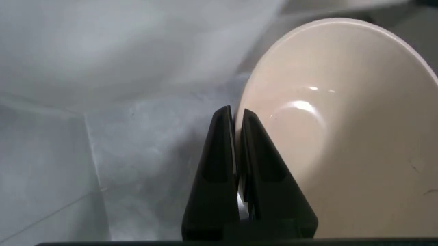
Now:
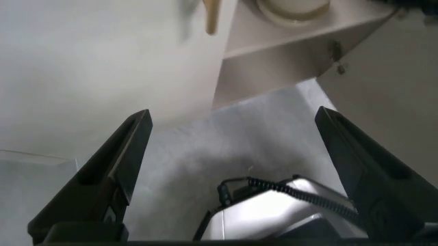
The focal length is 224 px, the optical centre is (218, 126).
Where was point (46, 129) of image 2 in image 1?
[69, 81]
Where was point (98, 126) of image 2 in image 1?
[119, 83]
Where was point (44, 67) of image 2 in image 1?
[90, 11]
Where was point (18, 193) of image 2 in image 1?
[34, 144]
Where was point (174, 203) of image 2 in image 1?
[181, 167]
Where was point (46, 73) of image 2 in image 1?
[89, 18]
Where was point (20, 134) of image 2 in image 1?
[41, 84]
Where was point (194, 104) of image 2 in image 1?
[218, 70]
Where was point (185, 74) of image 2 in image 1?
[224, 37]
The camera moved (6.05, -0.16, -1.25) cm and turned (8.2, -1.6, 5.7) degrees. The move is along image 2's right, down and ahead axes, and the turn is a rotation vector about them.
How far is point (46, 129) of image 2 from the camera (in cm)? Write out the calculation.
Match in image 1: (69, 81)
Lens distortion: small
With the camera's turn undone = (69, 81) rotated by (-8.2, 1.6, -5.7) degrees = (78, 128)
Parallax in x = 78 - 46 = 32 px
Pixels from centre = 78 - 218 = -140 px
Depth = (focal length * move right - pixels from centre * move ahead) / parallax = (224 * 6.05 - (-140) * (-1.25)) / 32 = (1355.2 - 175) / 32 = 1180.2 / 32 = 36.9 cm
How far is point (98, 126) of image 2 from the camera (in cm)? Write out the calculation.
Match in image 1: (119, 83)
Lens distortion: small
With the camera's turn undone = (119, 83) rotated by (-8.2, 1.6, -5.7) degrees = (126, 125)
Parallax in x = 126 - 98 = 28 px
Pixels from centre = 126 - 218 = -92 px
Depth = (focal length * move right - pixels from centre * move ahead) / parallax = (224 * 6.05 - (-92) * (-1.25)) / 28 = (1355.2 - 115) / 28 = 1240.2 / 28 = 44.3 cm
